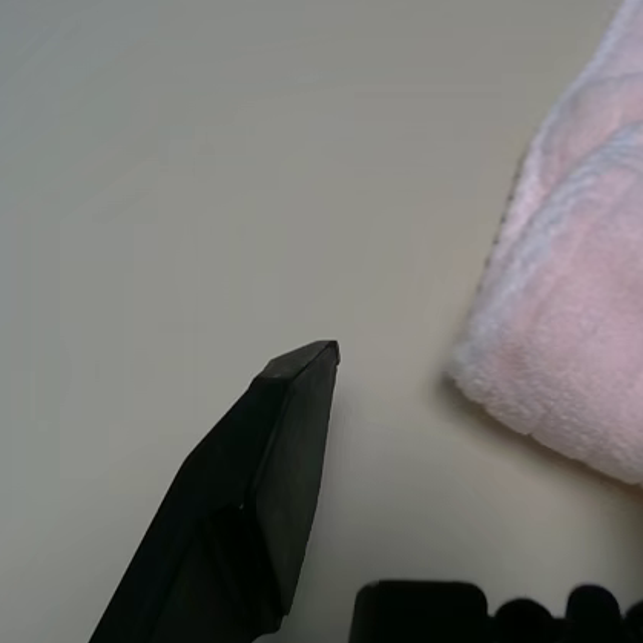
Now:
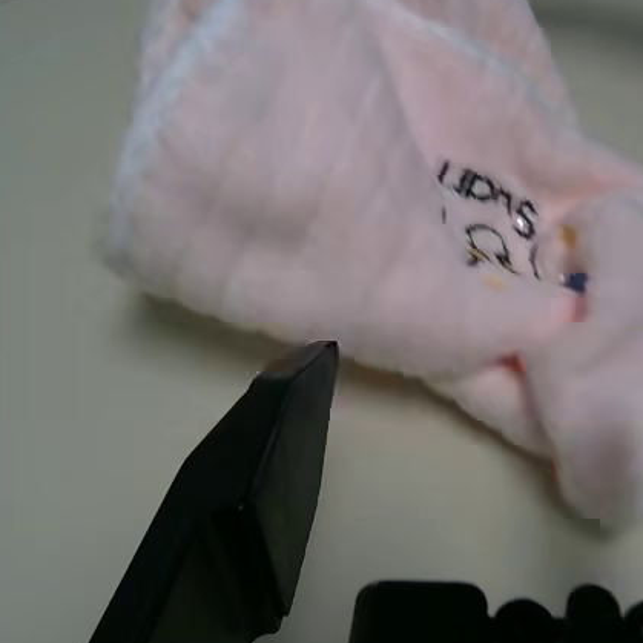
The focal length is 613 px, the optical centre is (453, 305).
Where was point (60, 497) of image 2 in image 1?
[272, 324]
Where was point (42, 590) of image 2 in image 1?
hidden
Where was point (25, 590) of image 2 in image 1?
hidden
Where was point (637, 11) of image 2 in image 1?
out of view
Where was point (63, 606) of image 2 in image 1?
hidden
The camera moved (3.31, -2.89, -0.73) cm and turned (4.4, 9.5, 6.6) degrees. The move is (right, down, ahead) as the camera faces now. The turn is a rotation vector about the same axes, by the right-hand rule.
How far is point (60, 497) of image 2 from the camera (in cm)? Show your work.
Same point in image 1: (272, 324)
Lens distortion: small
With the camera's turn undone = (272, 324) rotated by (-4.4, -9.5, -6.6) degrees = (160, 403)
Shift in x = 160 - 60 = 100 px
Pixels from centre = 160 - 453 = -293 px
Depth = (focal length * move right - pixels from centre * move ahead) / shift = (613 * 3.31 - (-293) * (-0.73)) / 100 = (2029.03 - 213.89) / 100 = 1815.14 / 100 = 18.2 cm
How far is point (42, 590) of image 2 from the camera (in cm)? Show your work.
Same point in image 1: hidden, so can't triangulate
Depth by eye ~ 16.1 cm
